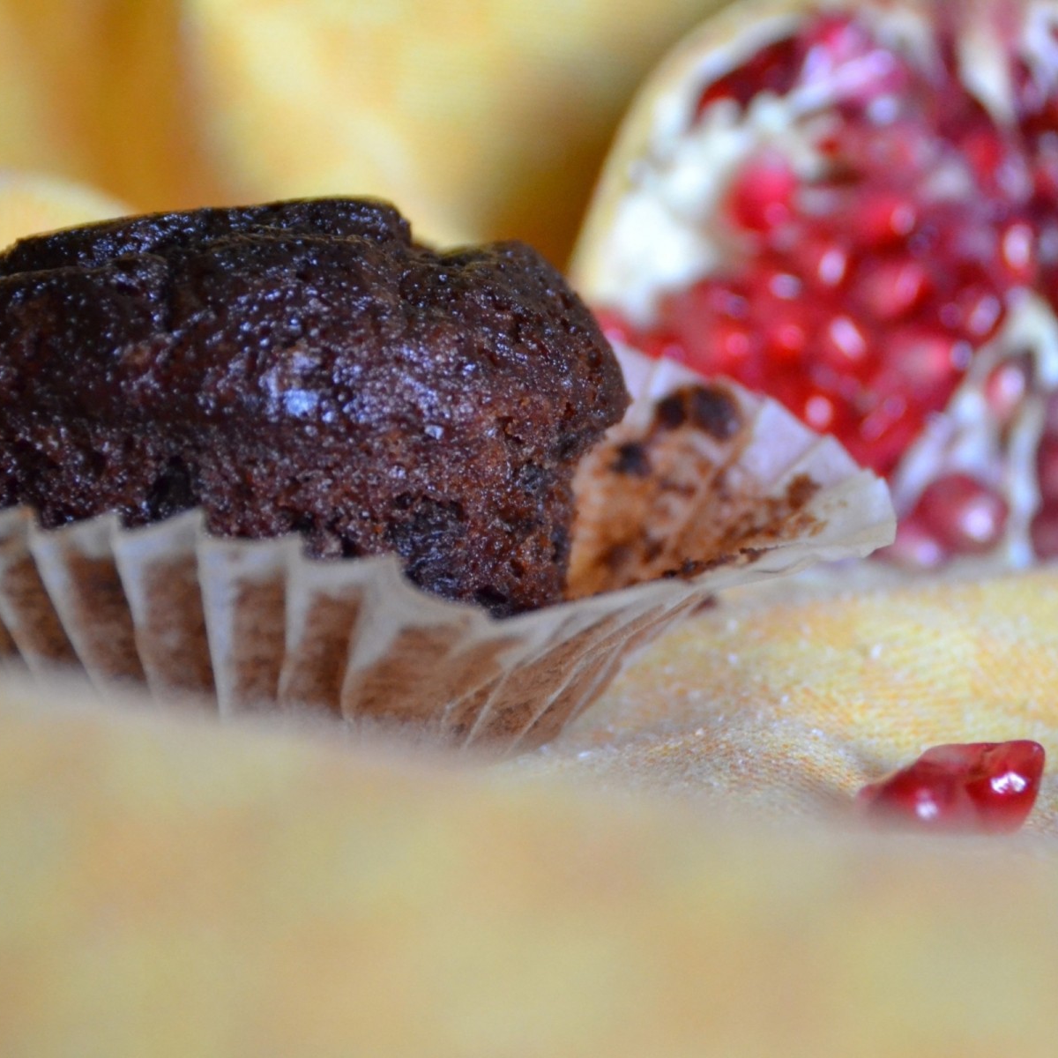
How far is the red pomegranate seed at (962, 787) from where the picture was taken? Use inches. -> about 6.5 inches
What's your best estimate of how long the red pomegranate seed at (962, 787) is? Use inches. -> about 0.5 inches
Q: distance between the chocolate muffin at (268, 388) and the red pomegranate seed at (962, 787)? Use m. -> about 0.059 meters
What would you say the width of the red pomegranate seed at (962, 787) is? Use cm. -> about 0.6 centimeters
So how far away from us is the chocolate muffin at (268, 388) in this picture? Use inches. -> about 6.2 inches
